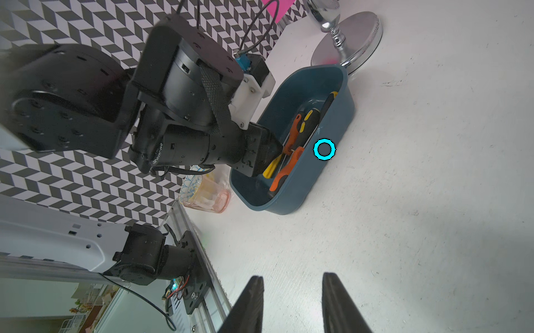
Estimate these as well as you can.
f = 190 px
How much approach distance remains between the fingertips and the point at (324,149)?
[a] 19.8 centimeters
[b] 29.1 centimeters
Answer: [a]
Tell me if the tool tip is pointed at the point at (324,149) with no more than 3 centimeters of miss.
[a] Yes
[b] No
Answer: [b]
